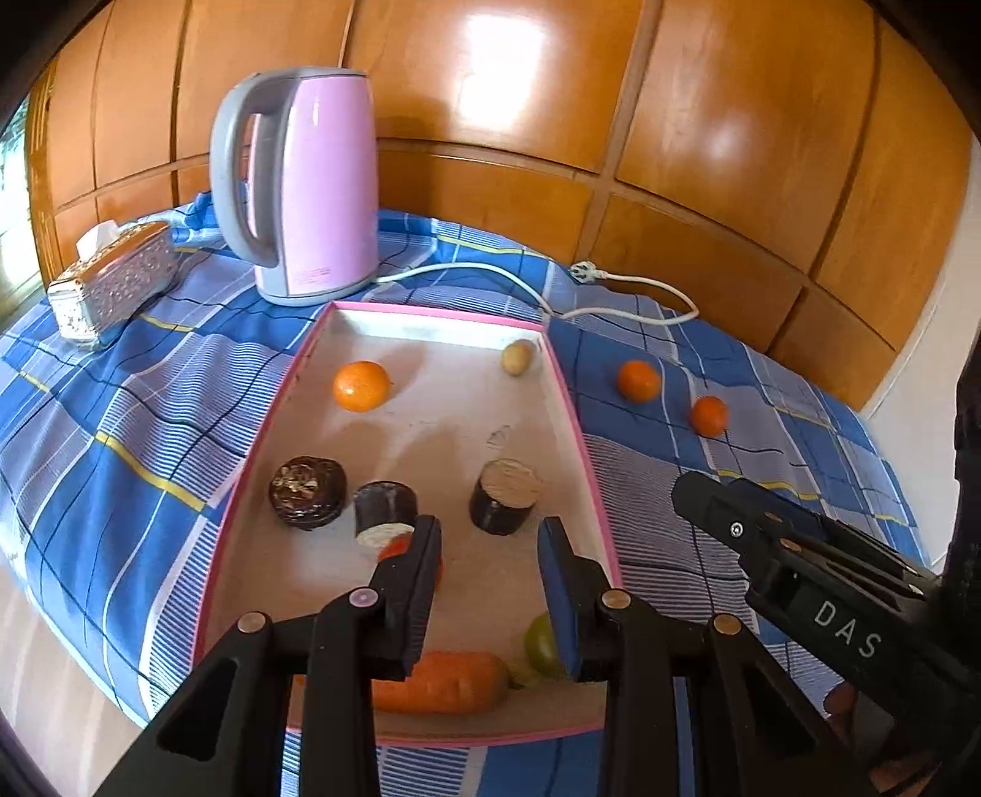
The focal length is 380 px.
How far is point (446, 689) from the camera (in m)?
0.116
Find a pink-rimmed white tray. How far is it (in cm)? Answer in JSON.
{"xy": [454, 413], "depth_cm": 26.4}
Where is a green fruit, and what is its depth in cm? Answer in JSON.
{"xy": [539, 640], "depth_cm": 14.2}
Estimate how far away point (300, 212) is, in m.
0.267
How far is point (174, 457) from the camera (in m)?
0.184
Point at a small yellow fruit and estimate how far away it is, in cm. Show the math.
Position in the image: (515, 358)
Edges: (504, 370), (531, 343)
Apparent size = √((531 - 504)² + (370 - 343)²) = 38 px
Physical size ≈ 3.2 cm
Distance from the camera = focal length · physical size / apparent size = 380 · 3.2 / 38 = 32.0 cm
